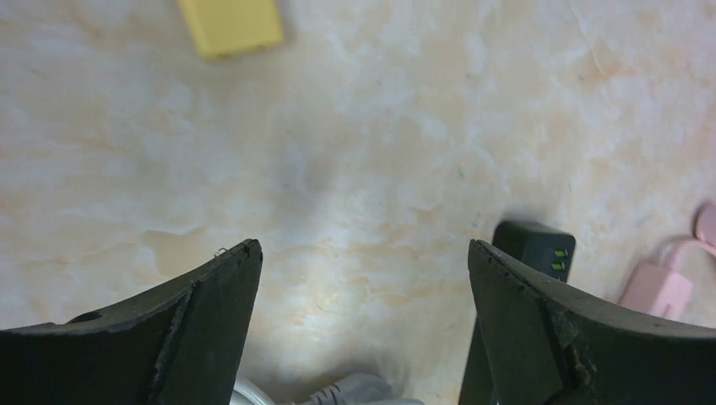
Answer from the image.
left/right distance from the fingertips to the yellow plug left 5.7 centimetres
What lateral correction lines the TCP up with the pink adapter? right 25.4 centimetres
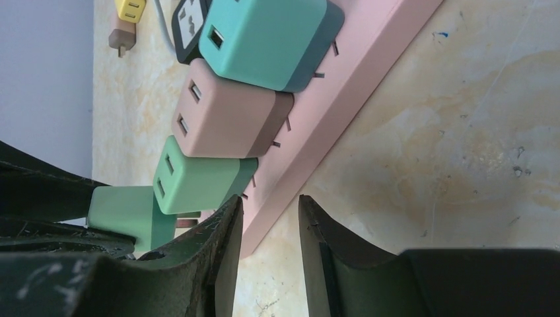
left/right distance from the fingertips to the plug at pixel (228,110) left 1.8 centimetres
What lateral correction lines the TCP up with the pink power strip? right 4.3 centimetres
